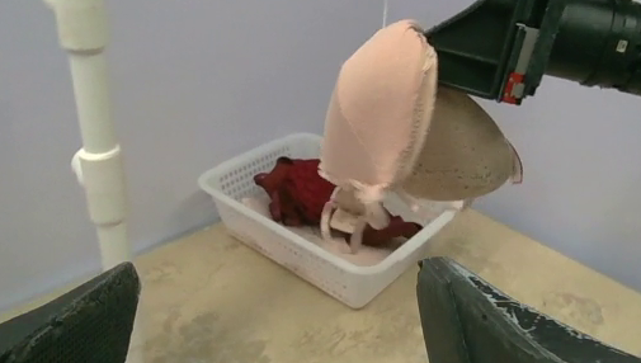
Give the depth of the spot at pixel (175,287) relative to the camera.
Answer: around 78.2 cm
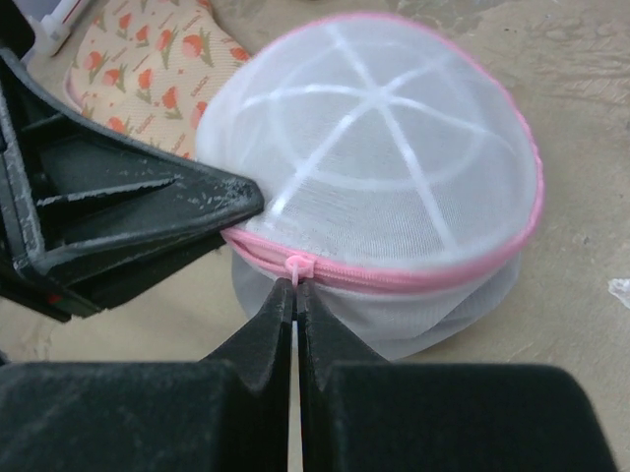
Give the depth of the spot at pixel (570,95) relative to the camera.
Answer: around 27.1 cm
